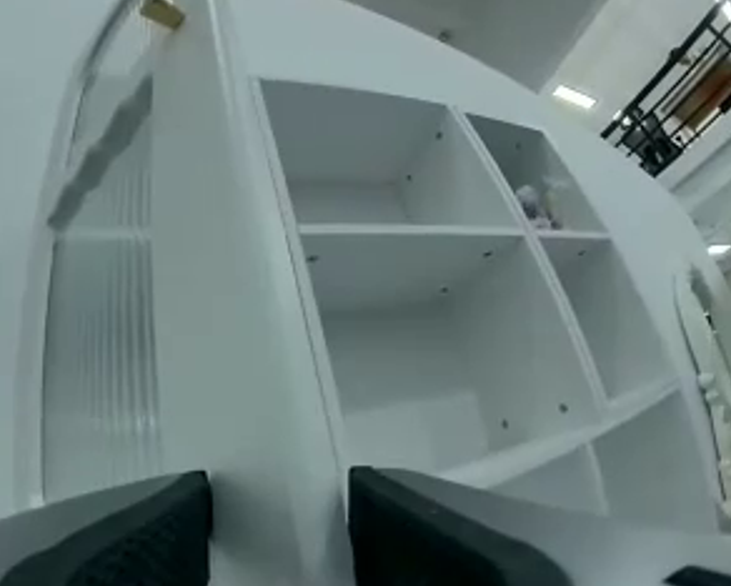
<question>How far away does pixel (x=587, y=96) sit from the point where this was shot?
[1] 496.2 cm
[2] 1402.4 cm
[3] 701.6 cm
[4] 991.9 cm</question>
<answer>1</answer>
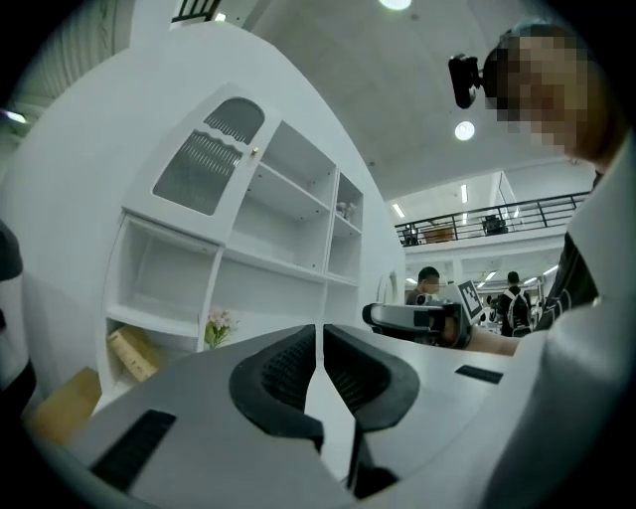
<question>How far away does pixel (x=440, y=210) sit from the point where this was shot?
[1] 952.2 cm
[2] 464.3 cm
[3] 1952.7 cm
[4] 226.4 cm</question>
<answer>2</answer>
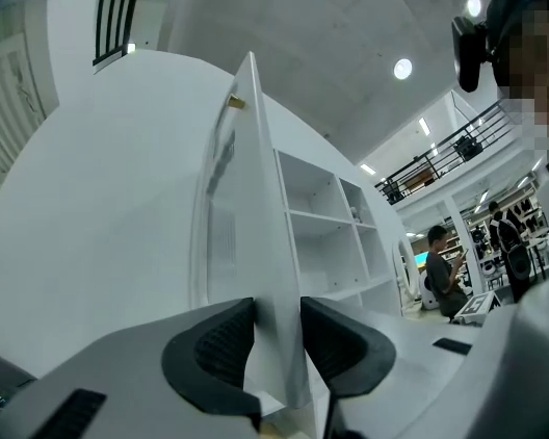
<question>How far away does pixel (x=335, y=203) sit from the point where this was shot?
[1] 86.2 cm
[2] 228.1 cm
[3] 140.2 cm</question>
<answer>1</answer>
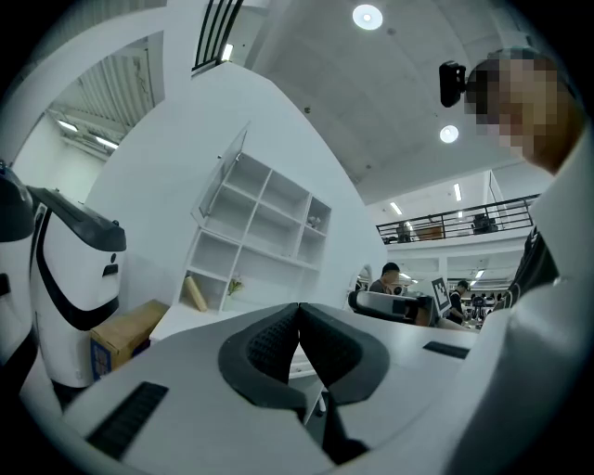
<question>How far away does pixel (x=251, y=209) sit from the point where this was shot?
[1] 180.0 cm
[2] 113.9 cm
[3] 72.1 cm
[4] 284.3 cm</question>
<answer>2</answer>
